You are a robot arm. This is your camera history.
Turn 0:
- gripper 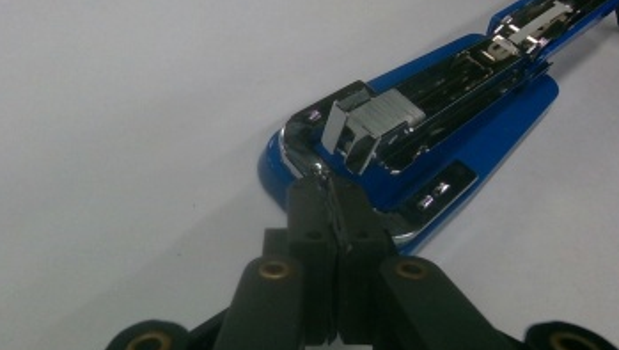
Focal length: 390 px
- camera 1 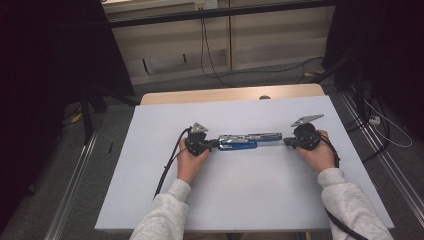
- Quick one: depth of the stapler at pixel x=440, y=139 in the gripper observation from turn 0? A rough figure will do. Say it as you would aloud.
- twelve centimetres
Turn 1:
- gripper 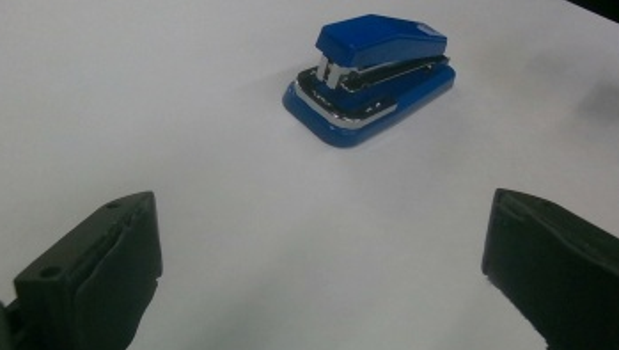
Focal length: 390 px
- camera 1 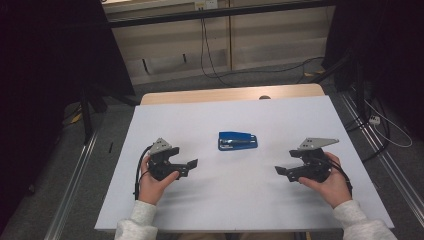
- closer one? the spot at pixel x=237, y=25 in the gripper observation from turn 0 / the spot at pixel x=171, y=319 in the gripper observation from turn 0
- the spot at pixel x=171, y=319 in the gripper observation from turn 0
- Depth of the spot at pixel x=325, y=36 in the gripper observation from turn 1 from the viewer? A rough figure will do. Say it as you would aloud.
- twenty centimetres
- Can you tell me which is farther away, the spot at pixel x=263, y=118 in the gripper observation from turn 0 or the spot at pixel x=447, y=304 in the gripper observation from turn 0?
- the spot at pixel x=263, y=118 in the gripper observation from turn 0
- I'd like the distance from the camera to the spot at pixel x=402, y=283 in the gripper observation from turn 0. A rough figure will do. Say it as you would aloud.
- six centimetres
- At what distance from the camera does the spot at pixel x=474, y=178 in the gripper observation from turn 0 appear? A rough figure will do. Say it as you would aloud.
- twelve centimetres
